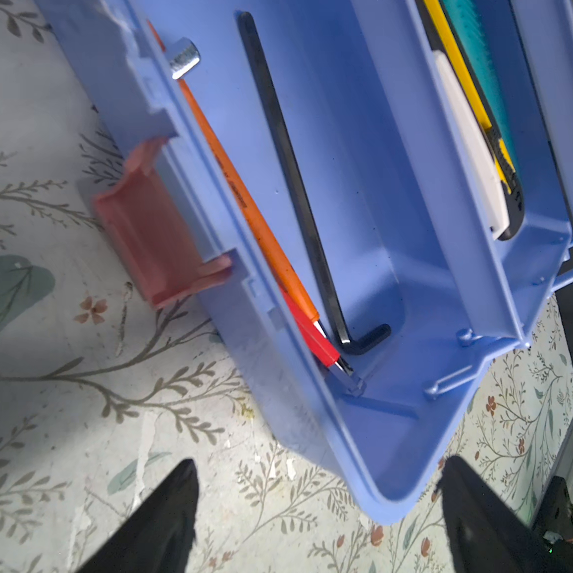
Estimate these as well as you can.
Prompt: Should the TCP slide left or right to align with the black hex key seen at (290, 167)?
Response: left

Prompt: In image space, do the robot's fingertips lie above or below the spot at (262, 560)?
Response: above

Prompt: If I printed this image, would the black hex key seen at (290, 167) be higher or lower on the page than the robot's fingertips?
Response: higher

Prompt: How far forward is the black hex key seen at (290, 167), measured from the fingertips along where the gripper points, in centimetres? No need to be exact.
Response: 14

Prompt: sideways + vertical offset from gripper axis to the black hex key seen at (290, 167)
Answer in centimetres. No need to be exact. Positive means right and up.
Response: (-1, 6)

